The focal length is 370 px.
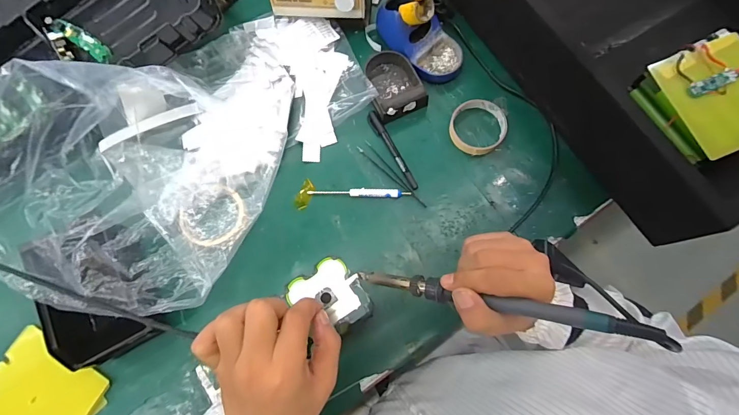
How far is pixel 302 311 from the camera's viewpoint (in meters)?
0.290

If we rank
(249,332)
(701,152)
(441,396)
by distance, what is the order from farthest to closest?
(701,152) → (441,396) → (249,332)

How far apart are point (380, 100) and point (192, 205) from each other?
0.981ft

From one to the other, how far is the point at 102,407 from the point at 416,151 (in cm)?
53.5

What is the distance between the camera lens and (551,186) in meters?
0.535

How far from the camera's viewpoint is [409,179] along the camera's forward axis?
537mm

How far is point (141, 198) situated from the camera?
489mm

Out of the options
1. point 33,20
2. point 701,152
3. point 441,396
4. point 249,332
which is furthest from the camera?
point 33,20

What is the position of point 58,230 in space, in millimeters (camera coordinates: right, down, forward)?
(-376, 28, 451)

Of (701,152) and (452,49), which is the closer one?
(701,152)

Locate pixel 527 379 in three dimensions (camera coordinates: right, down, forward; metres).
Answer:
(0.150, 0.163, 0.353)

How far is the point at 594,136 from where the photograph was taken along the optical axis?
1.604ft

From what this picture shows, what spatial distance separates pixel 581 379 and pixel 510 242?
5.22 inches

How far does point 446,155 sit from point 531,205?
0.452ft

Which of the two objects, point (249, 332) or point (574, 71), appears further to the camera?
point (574, 71)

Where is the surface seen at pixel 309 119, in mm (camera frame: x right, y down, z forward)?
(-91, -135, 567)

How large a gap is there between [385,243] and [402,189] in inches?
3.19

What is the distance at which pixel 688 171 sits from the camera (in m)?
0.408

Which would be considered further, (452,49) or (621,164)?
(452,49)

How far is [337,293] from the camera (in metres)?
0.370

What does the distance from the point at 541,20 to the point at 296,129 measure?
0.363 metres

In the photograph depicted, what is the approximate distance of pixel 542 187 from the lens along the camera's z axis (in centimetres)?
53.4

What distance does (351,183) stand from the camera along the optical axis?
0.542 metres
